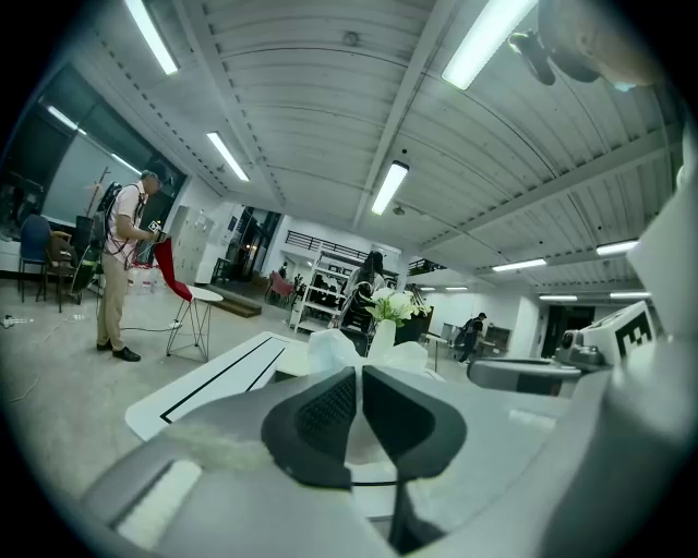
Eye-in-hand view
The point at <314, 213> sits 3.67 metres from the camera.
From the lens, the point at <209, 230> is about 3.03 metres away.
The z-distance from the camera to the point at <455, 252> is 3.56 metres.
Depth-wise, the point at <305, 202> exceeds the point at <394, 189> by 1.57 metres.
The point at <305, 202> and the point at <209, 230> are 2.38 metres apart.
